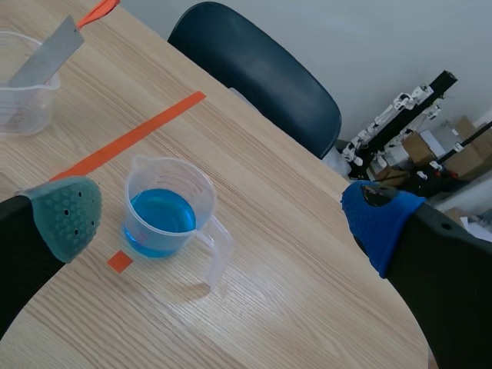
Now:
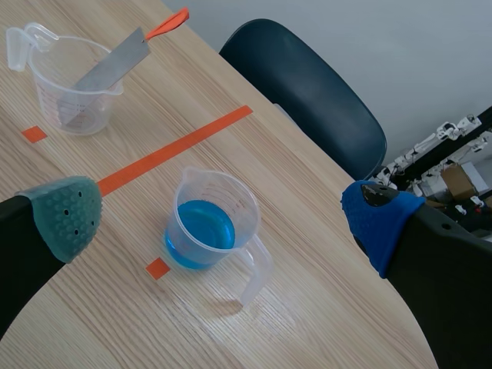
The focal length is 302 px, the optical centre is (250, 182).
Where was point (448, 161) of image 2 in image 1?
[407, 131]
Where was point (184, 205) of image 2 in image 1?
[141, 195]
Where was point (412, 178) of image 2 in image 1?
[376, 150]
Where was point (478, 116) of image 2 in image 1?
[430, 84]
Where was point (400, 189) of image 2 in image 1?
[365, 162]
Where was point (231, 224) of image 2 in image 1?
[191, 209]
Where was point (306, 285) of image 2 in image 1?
[273, 260]
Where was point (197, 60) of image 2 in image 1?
[143, 48]
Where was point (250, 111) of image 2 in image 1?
[204, 97]
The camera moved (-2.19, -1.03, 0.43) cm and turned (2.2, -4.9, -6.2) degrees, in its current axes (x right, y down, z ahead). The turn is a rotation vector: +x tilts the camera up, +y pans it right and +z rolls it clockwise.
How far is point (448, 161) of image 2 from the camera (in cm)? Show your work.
Match in image 1: (407, 131)
Lens distortion: small
With the camera's turn undone = (407, 131) rotated by (-2.2, 4.9, 6.2) degrees = (445, 160)
Parallax in x = 445 - 448 = -3 px, too small to triangulate
Depth by eye ≈ 169.3 cm
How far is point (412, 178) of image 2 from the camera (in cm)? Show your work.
Match in image 1: (376, 150)
Lens distortion: small
With the camera's turn undone = (376, 150) rotated by (-2.2, 4.9, 6.2) degrees = (409, 176)
Parallax in x = 409 - 412 = -3 px, too small to triangulate
Depth by eye ≈ 178.9 cm
